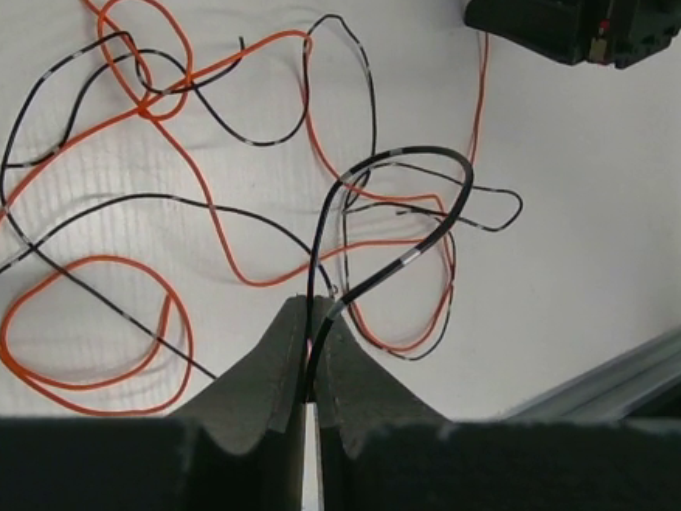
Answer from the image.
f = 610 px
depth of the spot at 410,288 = 32.6 centimetres.
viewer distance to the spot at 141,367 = 23.8 centimetres.
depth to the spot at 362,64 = 29.5 centimetres.
